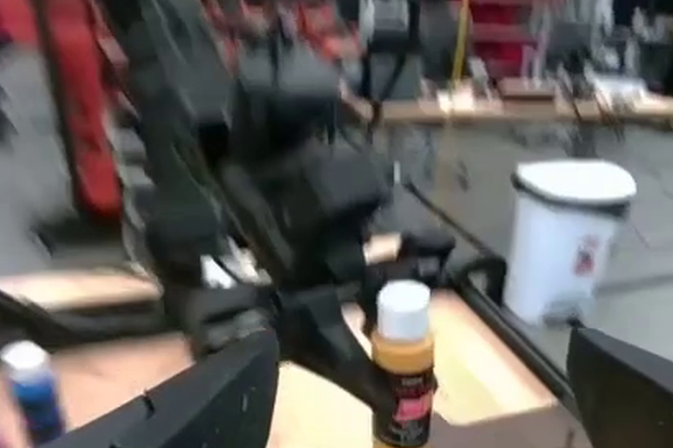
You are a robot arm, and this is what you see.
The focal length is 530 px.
> sideways offset the blue bottle at pixel [27, 361] vs gripper
Answer in centimetres.
About 29.3 centimetres left, I think.
> What is the remaining forward travel for the fingers to reach the blue bottle at pixel [27, 361]? Answer in centimetres.
27.6 centimetres.
> How far must I push the gripper forward so the fingertips line up with the yellow bottle at pixel [402, 338]? Answer in centimetres.
About 14.3 centimetres.
> How much approach distance remains between the fingertips and the white cap at pixel [406, 294]? Answer in centimetres.
It's 15.1 centimetres.
> For the gripper to line up with the blue bottle at pixel [27, 361], what vertical move in the tool frame is needed? Answer in centimetres.
17.3 centimetres down in the wrist view.
